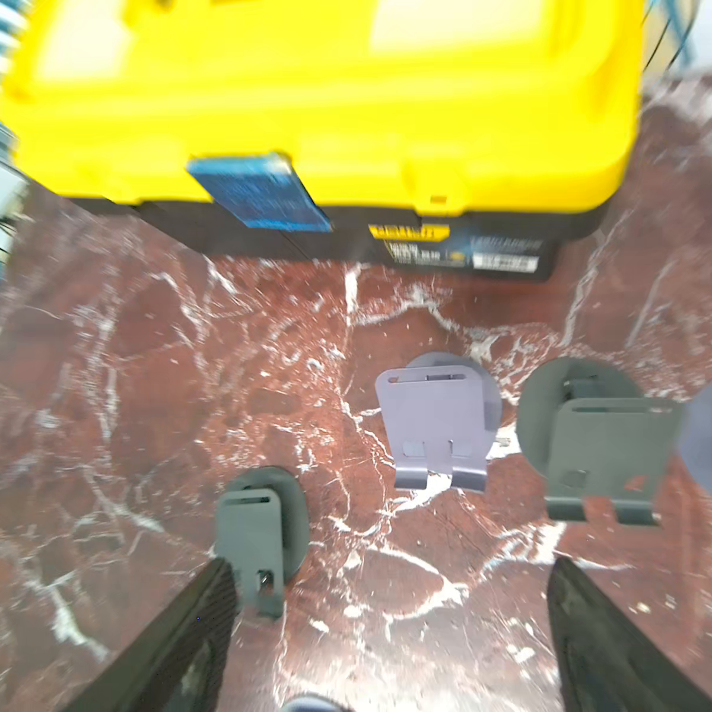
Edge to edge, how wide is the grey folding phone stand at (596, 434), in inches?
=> It measures about 3.7in.
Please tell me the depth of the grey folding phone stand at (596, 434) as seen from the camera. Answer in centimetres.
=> I'd say 20.6cm.
